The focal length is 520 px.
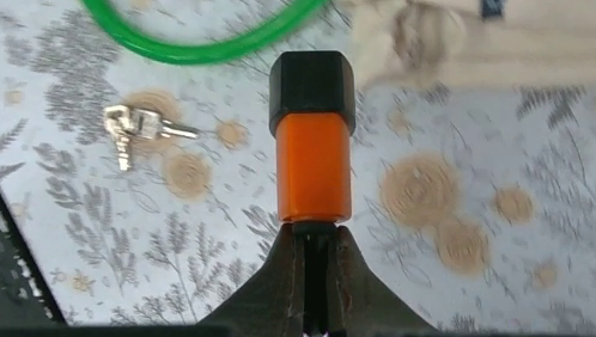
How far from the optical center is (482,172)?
299 mm

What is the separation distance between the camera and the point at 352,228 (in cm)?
30.9

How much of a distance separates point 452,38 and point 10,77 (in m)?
0.28

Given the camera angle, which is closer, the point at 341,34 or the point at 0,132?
the point at 341,34

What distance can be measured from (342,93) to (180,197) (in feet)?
0.71

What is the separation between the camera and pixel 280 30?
29.4 centimetres

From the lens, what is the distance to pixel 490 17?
26.4 centimetres

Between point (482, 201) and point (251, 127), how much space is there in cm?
14.5

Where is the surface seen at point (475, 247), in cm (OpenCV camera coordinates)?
(10.5, 4.7, 29.9)

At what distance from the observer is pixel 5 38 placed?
34.2 cm

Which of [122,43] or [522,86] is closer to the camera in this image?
[522,86]

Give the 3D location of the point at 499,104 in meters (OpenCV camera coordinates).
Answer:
(0.118, -0.038, 0.298)

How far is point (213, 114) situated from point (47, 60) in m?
0.12

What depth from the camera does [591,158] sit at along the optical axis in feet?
0.95

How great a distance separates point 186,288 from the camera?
324mm

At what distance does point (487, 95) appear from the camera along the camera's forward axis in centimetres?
29.9

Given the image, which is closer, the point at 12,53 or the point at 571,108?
the point at 571,108

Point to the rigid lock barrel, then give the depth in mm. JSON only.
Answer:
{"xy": [312, 160], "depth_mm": 126}
